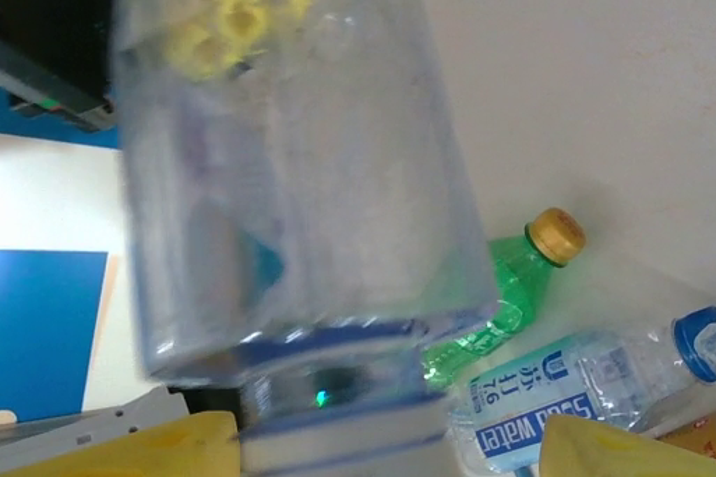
### Advance the TCP 10 inches along its approach direction: would it remain short of the blue label @ x=519, y=431? Return a boolean.
False

### Determine if the end effector, advanced 3 inches along its pointing direction, would still be short of the blue cap @ x=687, y=327. Return a boolean.
True

### How far to the left or right of where the gripper is pointing is the blue label @ x=519, y=431? Measure in inches. Reply in plain English.
It's 3 inches right.

### What's the left-right separation from the fingertips to the green bottle @ x=526, y=260? Measure in inches. Reply in plain English.
Close to 3 inches right.

### Does the end effector need a leftward or rightward shift to align with the blue cap @ x=687, y=327? Reply in plain English.
Going by the photo, right.

### If the end effector travels 10 inches straight along where it's pointed, does it stop short of the green bottle @ x=526, y=260? Return a boolean.
False

